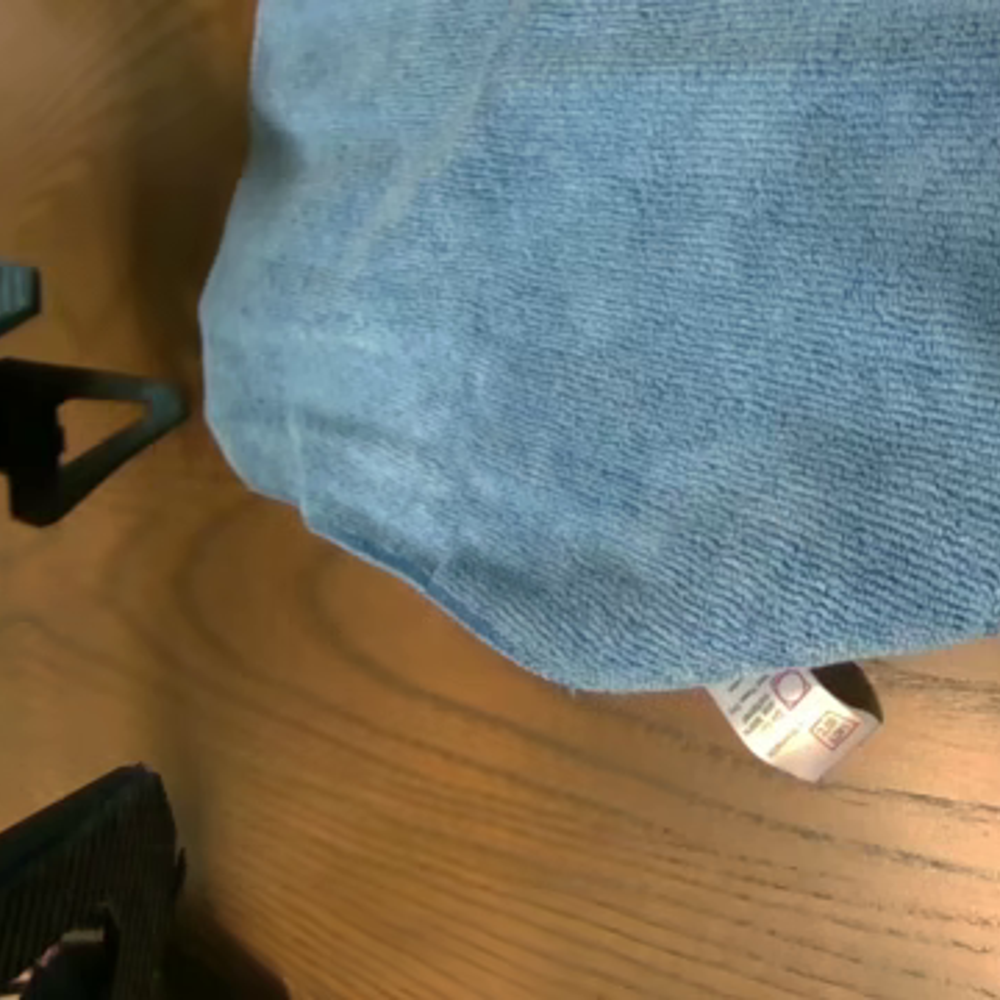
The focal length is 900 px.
To keep a napkin apart from the blue cloth located at x=662, y=304, which side of the photo, right or left, should it be placed on?
left
Were the photo reflected across its horizontal midline, where would the blue cloth located at x=662, y=304 end up, left or right?
right
